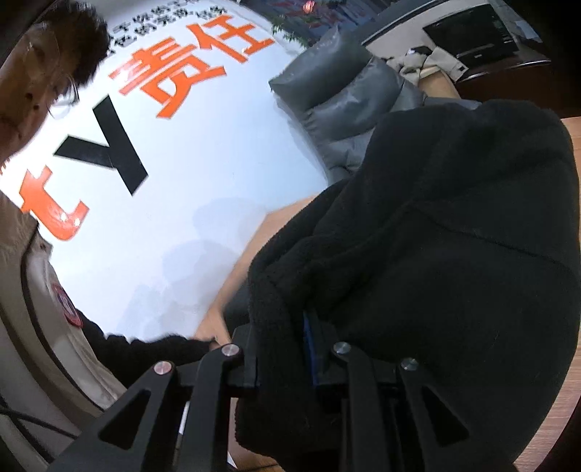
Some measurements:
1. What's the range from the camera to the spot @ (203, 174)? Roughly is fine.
90 centimetres
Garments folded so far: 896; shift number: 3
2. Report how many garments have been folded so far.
So far, 896 garments have been folded.
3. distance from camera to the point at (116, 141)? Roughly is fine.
70 centimetres
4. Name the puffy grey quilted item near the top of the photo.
A padded jacket or similar garment
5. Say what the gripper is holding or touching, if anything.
Dark fabric
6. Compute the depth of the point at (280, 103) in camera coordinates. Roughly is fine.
110 centimetres
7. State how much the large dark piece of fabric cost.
Can't tell from the photo
